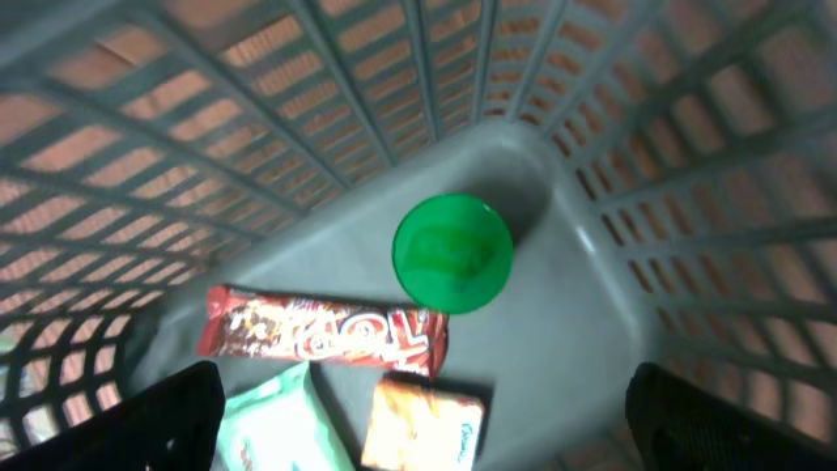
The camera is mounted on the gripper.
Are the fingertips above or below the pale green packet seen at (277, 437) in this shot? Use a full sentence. The fingertips appear above the pale green packet seen at (277, 437) in the shot.
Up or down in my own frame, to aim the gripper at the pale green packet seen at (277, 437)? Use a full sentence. In the tool frame, pointing straight at the pale green packet seen at (277, 437) requires the gripper to move down.
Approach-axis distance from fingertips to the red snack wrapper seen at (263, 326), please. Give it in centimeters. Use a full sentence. The approach-axis offset between the TCP and the red snack wrapper seen at (263, 326) is 17.6 centimeters.
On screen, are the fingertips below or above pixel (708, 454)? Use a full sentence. The fingertips appear above pixel (708, 454) in the picture.
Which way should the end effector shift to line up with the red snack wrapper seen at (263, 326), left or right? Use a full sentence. To bring the tool in line with the red snack wrapper seen at (263, 326), nudge it left.
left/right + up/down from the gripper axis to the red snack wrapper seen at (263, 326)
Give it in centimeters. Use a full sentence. The in-plane displacement from the gripper axis to the red snack wrapper seen at (263, 326) amounts to 11.4 centimeters left and 12.1 centimeters down.
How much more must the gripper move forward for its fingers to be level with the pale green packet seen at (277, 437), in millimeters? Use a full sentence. The pale green packet seen at (277, 437) lies ahead of the gripper tips, along the gripper axis, by 132 millimeters.
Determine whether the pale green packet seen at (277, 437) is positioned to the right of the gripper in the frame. No
